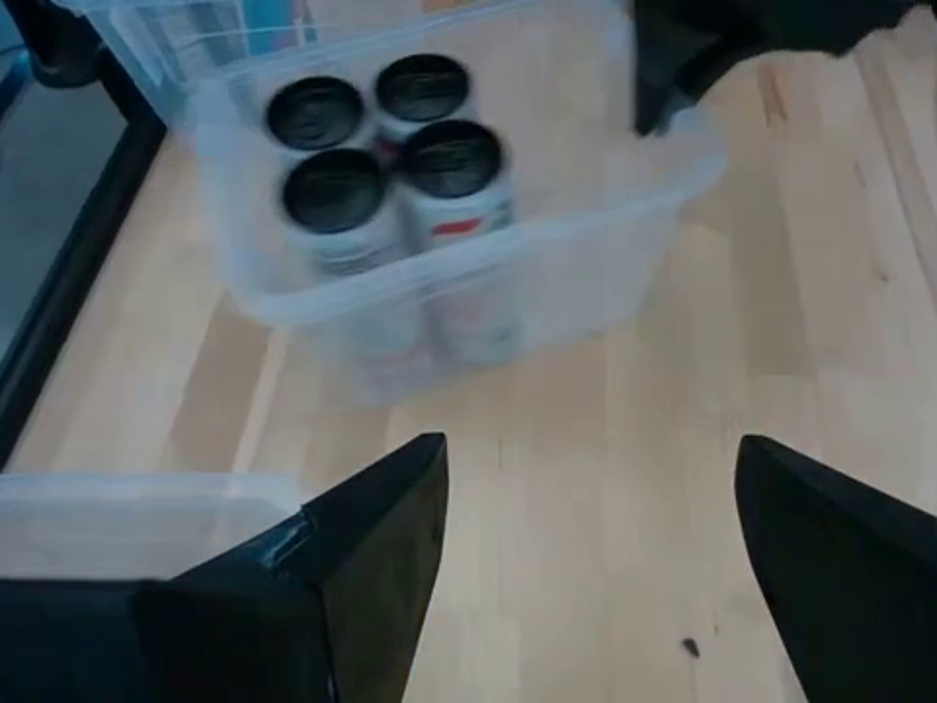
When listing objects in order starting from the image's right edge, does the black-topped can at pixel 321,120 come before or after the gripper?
After
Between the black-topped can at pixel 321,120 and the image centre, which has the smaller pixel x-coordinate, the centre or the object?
The object
